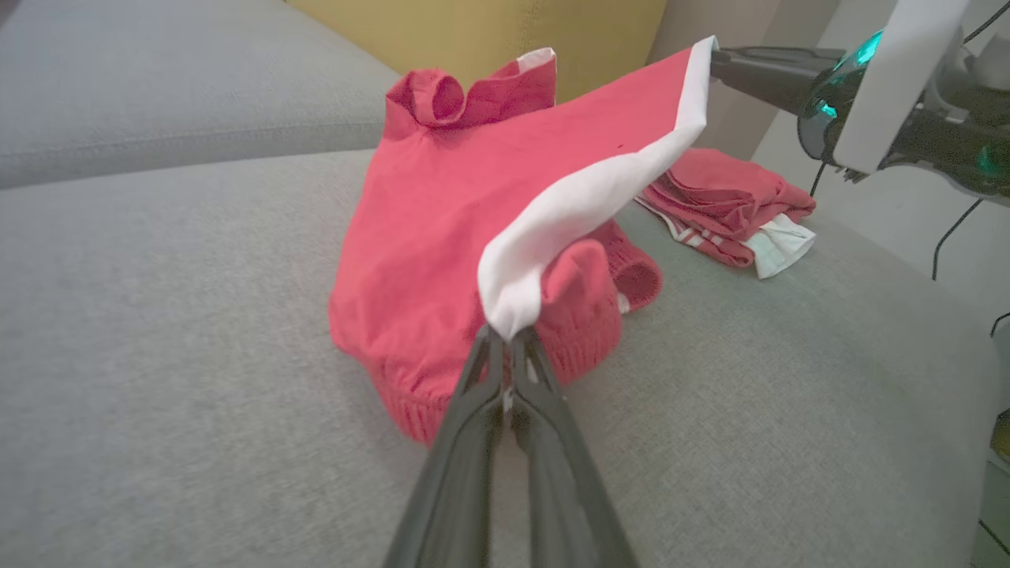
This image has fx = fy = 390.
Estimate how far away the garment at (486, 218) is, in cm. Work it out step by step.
Physical span ≈ 17.1 cm
Endpoints: (364, 185), (653, 263)
Span in the image = √((653 − 364)² + (263 − 185)²) = 299 px
Distance from the camera = focal length × physical span / span in the image = 390 × 17.1 / 299 = 22.3 cm
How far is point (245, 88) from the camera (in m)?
0.44
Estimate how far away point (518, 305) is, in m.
0.10
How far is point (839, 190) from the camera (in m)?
0.70
